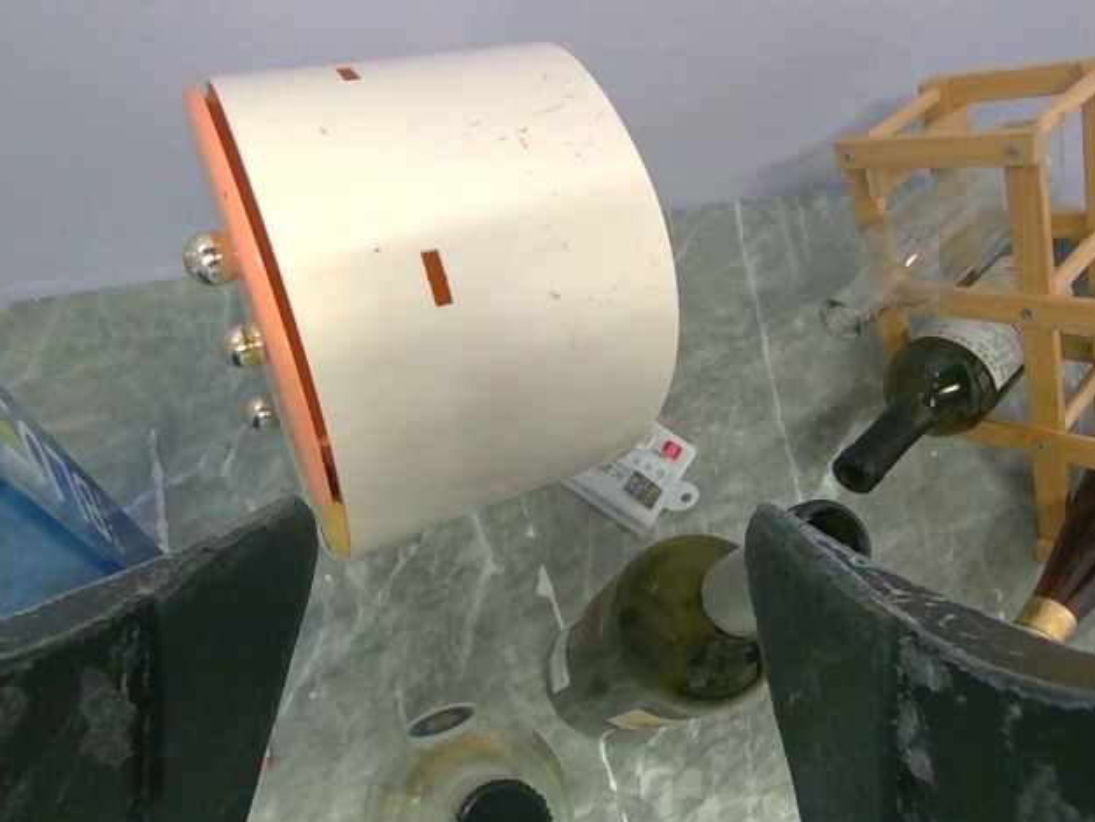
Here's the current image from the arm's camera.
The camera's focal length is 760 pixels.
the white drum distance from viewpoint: 298mm
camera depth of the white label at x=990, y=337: 505mm
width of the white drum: 218mm
